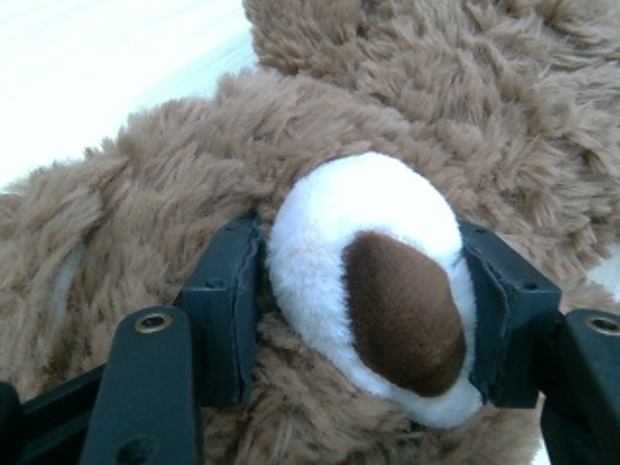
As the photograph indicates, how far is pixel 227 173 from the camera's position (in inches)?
4.95

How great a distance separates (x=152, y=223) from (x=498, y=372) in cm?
9.5

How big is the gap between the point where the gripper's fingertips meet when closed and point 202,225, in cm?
4.4

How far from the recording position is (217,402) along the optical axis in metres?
0.082

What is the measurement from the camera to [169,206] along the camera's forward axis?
0.393ft

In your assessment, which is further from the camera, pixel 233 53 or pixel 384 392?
pixel 233 53

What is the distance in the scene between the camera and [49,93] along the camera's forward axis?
203 millimetres

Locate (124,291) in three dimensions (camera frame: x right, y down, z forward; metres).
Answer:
(-0.050, 0.016, 0.113)

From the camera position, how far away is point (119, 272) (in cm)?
11.6

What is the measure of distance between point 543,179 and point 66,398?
0.489 feet

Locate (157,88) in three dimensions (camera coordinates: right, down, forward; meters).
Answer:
(-0.077, -0.073, 0.215)

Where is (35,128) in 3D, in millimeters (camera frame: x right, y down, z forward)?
(-126, -48, 193)

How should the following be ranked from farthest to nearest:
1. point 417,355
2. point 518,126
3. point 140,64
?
point 140,64, point 518,126, point 417,355

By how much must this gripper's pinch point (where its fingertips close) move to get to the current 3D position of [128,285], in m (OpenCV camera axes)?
(-0.060, 0.007, 0.000)

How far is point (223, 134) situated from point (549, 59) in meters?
0.122

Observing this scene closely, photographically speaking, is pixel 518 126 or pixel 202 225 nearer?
pixel 202 225

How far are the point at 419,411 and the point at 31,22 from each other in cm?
26.4

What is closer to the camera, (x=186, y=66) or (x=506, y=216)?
(x=506, y=216)

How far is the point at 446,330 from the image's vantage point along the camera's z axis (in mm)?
88

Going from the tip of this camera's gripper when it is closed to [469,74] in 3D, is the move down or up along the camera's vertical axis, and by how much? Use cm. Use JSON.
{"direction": "up", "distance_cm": 6.3}

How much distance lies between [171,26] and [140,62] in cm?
3.3

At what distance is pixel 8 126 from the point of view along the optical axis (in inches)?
7.55

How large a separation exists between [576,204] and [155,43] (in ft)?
0.714

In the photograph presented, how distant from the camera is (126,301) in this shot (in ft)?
0.369

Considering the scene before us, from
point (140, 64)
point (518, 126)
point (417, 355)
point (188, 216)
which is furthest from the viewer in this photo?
point (140, 64)

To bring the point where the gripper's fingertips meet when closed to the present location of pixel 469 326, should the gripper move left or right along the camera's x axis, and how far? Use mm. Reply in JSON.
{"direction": "right", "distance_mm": 24}

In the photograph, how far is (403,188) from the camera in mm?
99
